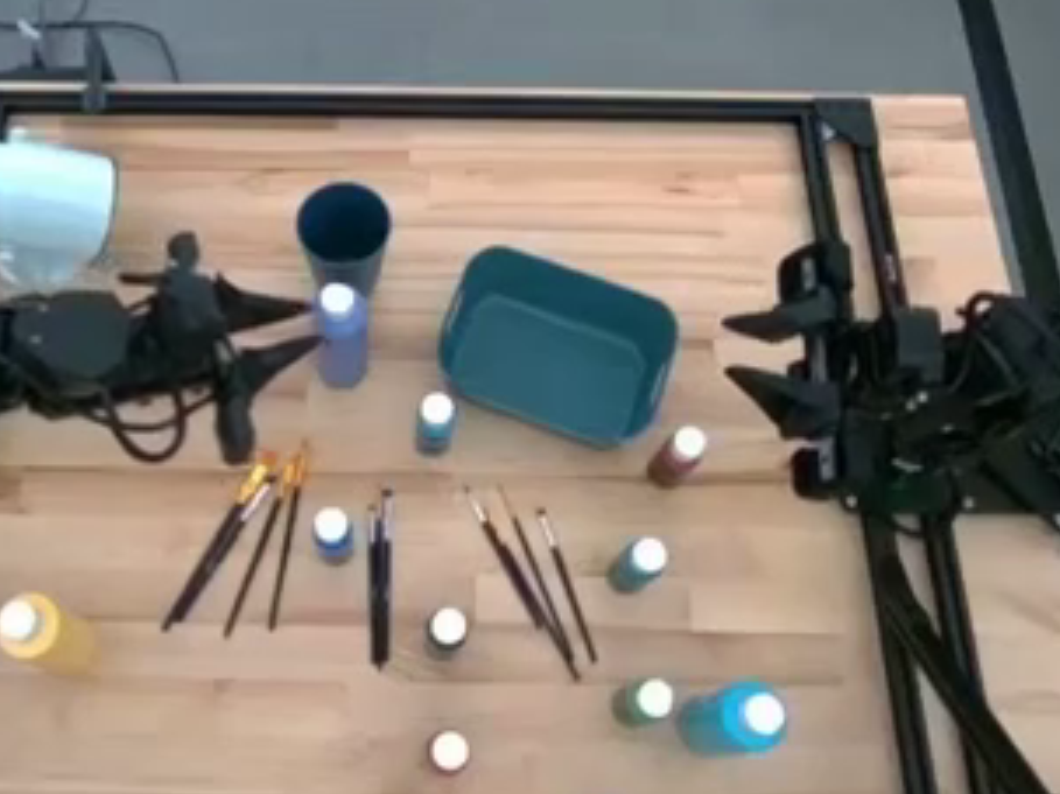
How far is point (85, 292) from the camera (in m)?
0.74
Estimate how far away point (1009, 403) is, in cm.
81.5
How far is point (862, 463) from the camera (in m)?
0.75
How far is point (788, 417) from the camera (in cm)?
80.1
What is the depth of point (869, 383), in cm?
78.1
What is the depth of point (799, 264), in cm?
85.9
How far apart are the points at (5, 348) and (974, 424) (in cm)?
74.4
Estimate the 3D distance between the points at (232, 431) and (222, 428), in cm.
1.0
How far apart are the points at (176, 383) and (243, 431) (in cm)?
7.0
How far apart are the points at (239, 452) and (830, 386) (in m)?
0.42
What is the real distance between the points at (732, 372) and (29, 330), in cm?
47.7
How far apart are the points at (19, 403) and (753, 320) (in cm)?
52.0
